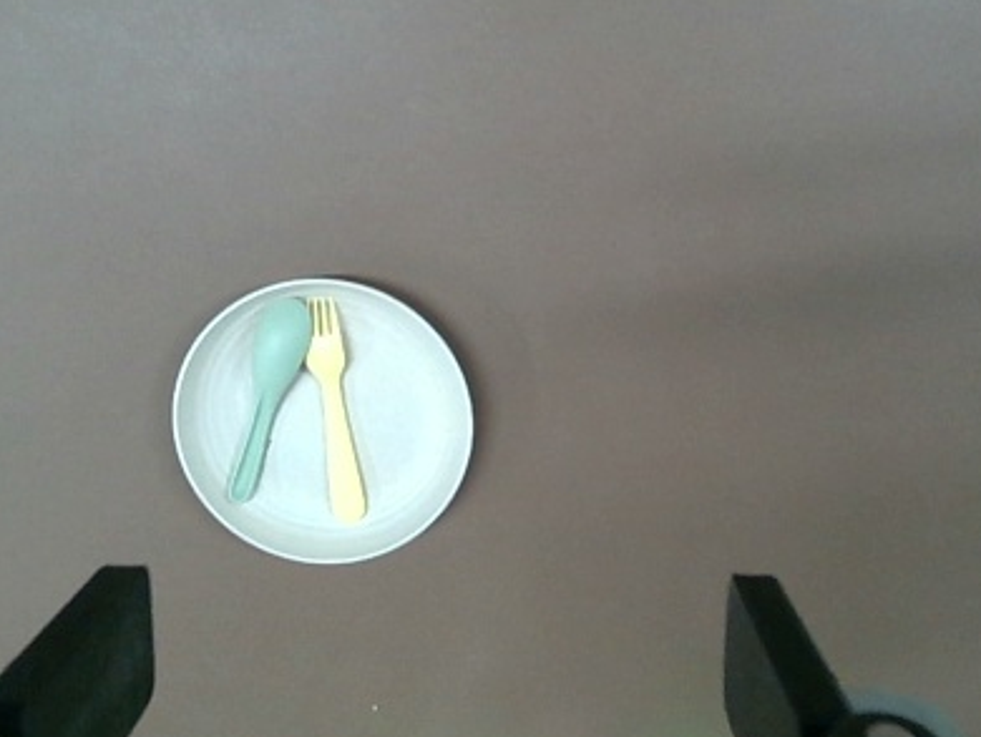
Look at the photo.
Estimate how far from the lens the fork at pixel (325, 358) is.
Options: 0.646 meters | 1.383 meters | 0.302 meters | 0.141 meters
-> 0.646 meters
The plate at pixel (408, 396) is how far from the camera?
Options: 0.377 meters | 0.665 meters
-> 0.665 meters
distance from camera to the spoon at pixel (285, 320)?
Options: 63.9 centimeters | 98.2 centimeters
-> 63.9 centimeters
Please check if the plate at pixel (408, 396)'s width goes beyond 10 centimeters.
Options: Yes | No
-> Yes
